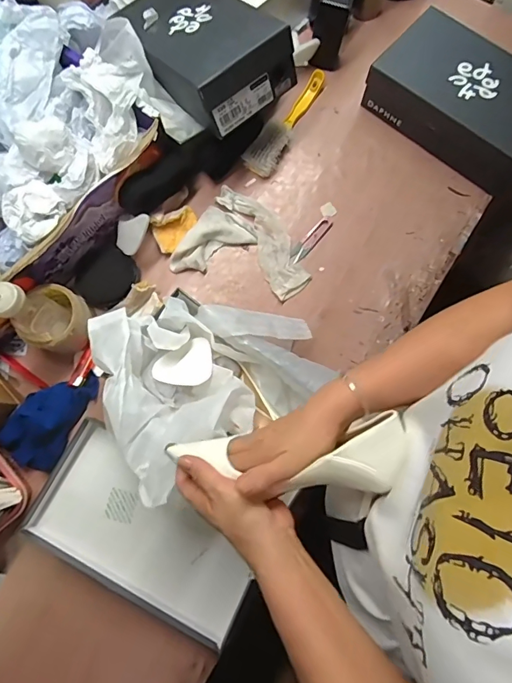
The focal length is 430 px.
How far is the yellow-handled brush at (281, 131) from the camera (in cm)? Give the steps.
Edge pixels: (324, 73), (251, 172)
Real size across the view ≈ 21.8 cm
Size in pixels = √((324 − 251)² + (172 − 73)²) = 123 px
Depth = focal length × real size ÷ size in pixels = 430 × 21.8 ÷ 123 = 76.2 cm
